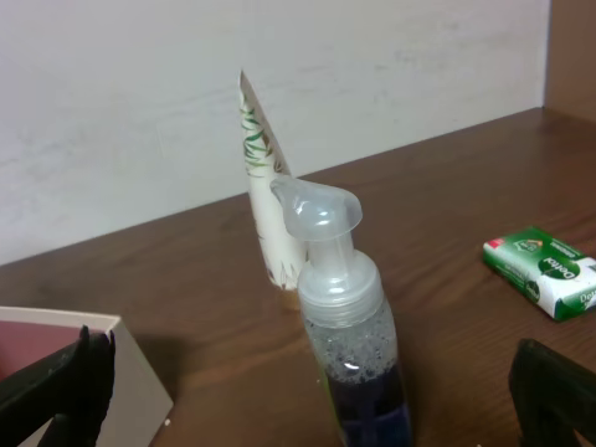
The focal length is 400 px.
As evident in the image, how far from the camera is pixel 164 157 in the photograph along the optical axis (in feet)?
1.927

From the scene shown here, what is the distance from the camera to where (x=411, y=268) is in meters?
0.386

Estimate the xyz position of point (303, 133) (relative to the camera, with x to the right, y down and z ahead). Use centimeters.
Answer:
(0.9, -13.7, 61.5)

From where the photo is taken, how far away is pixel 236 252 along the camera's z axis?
486 millimetres

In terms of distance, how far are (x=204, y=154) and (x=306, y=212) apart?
0.451 metres

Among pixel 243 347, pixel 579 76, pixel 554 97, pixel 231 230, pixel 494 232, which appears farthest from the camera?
pixel 554 97

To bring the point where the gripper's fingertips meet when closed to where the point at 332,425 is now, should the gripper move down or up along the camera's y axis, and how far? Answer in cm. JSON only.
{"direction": "down", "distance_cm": 10.0}

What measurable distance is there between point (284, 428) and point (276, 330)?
9.5 centimetres

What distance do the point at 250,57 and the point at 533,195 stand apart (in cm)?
39.9

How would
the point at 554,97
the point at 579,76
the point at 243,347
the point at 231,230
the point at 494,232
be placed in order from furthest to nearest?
1. the point at 554,97
2. the point at 579,76
3. the point at 231,230
4. the point at 494,232
5. the point at 243,347

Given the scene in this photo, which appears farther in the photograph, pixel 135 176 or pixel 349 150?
pixel 349 150

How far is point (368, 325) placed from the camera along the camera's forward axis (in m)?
0.181

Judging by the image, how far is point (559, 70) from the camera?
615mm

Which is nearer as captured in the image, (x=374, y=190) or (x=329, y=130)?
(x=374, y=190)

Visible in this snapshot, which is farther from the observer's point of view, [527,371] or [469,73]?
[469,73]

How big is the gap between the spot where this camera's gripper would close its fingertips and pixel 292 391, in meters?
0.222

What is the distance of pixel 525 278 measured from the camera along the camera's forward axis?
0.309 m

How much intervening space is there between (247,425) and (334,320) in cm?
15.1

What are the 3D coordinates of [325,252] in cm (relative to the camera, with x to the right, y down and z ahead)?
(1.2, 1.3, 17.8)

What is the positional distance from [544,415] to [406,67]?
23.57 inches

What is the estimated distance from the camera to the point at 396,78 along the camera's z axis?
1.988 feet

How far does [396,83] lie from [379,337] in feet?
1.687

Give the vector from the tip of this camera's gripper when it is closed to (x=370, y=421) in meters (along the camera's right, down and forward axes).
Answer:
(0.034, 0.066, 0.108)

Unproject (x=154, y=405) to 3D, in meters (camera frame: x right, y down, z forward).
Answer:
(-0.101, 0.129, 0.287)

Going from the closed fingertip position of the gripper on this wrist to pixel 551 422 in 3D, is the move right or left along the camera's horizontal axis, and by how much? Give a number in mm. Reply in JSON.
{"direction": "right", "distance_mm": 49}

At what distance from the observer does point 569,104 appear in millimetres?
616

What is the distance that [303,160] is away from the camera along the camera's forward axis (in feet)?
2.081
